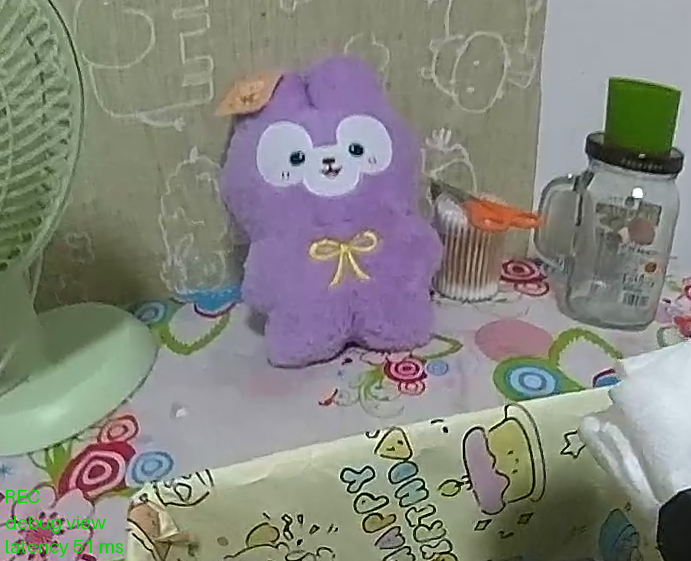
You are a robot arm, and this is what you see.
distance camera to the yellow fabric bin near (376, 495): 201 millimetres
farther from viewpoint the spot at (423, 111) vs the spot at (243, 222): the spot at (423, 111)
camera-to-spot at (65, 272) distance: 511 millimetres
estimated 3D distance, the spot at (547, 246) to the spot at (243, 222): 234 millimetres
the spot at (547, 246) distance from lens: 473 millimetres
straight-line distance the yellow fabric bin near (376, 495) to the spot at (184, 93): 375 millimetres
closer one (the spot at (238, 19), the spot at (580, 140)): the spot at (238, 19)
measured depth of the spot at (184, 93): 466 millimetres
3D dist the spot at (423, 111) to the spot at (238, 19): 167 millimetres
